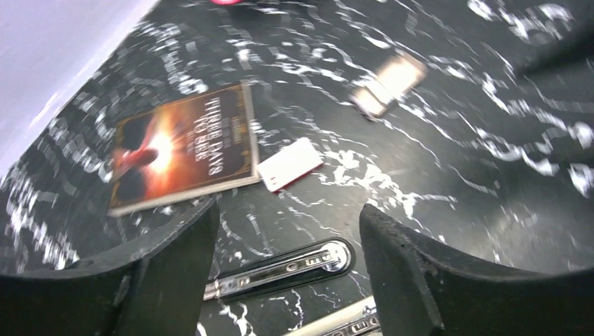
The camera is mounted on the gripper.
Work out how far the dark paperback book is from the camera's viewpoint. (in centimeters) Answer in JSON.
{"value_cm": 39.3}
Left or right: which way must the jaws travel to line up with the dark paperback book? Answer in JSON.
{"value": "left"}
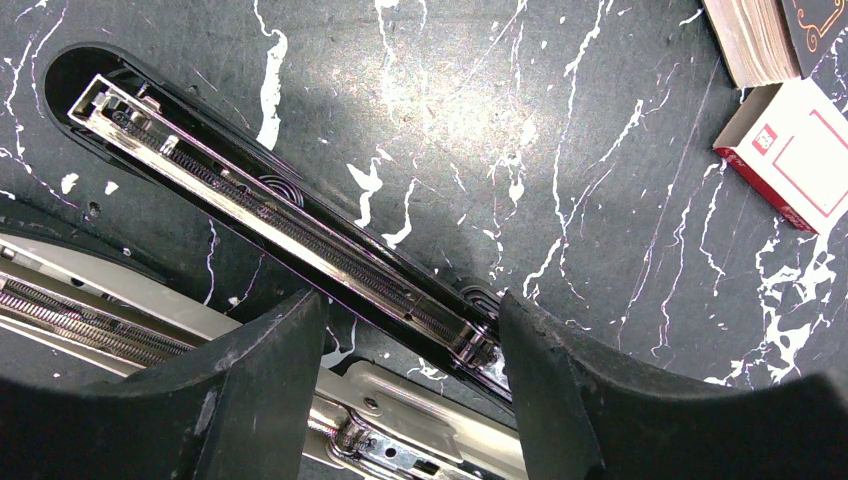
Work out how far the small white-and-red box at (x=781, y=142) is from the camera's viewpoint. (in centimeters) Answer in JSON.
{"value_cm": 17.1}
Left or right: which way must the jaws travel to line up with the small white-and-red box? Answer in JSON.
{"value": "right"}
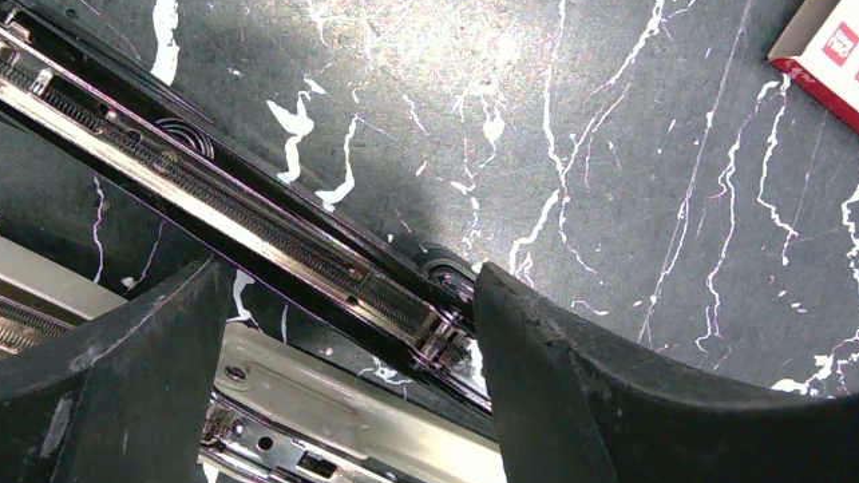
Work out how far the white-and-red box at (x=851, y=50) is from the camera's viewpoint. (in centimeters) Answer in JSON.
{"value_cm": 16.4}
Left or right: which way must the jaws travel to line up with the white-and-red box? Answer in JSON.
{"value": "right"}
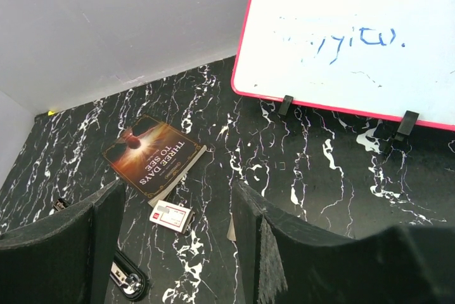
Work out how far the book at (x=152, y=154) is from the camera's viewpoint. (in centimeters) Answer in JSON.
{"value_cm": 54.3}
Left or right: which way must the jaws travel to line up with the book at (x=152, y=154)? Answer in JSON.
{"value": "left"}
